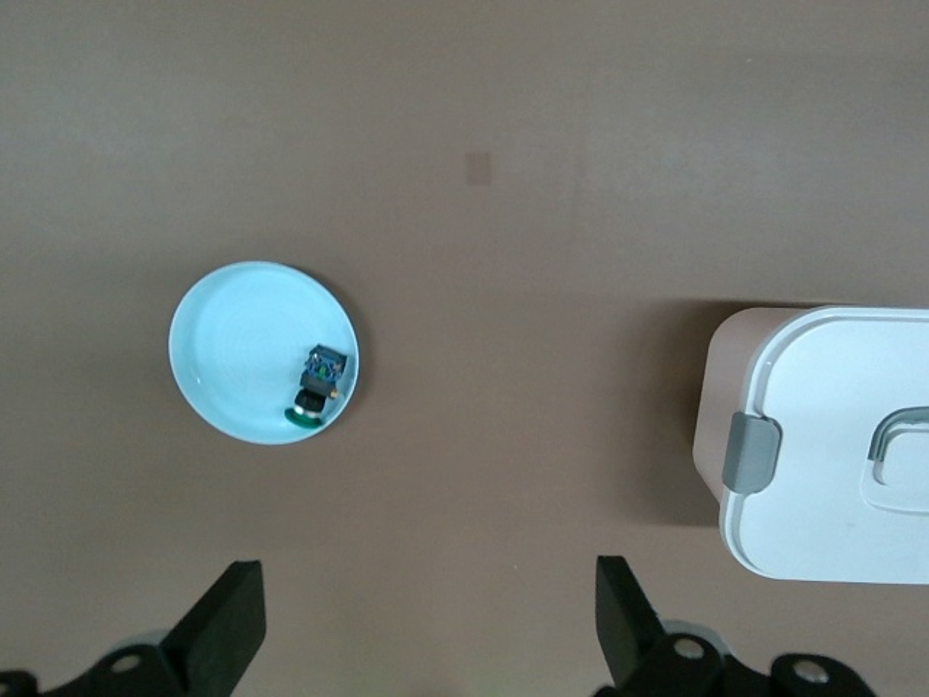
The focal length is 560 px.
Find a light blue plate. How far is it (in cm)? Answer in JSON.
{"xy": [247, 325], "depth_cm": 56.1}
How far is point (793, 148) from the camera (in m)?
0.53
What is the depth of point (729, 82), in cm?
51.3
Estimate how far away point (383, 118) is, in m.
0.52
